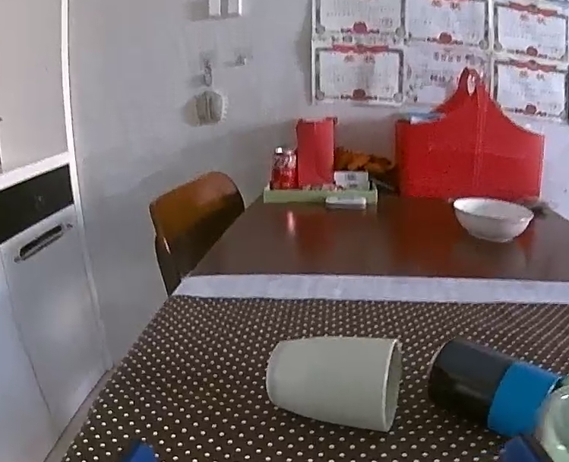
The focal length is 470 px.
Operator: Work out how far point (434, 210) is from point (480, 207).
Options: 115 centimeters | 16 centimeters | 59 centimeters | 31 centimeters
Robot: 16 centimeters
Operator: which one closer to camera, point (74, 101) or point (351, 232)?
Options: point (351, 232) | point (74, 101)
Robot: point (351, 232)
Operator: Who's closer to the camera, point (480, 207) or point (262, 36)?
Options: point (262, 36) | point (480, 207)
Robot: point (480, 207)
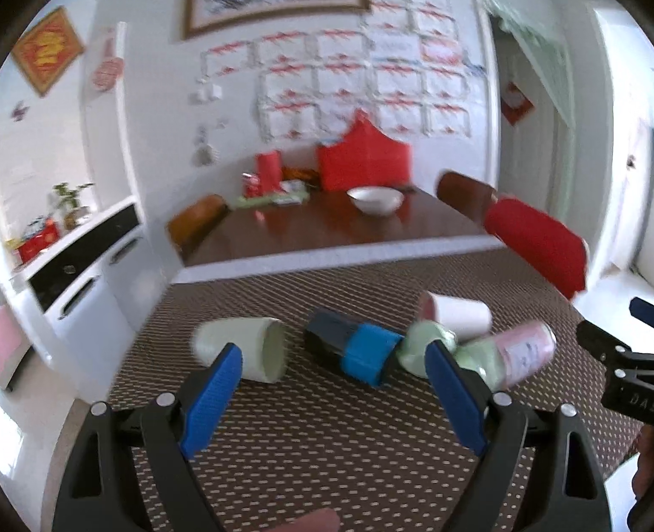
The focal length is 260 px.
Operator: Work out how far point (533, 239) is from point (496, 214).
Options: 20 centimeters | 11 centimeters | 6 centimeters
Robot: 20 centimeters
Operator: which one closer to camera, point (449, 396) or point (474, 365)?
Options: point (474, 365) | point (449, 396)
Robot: point (449, 396)
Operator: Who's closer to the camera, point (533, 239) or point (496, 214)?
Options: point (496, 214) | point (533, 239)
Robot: point (533, 239)
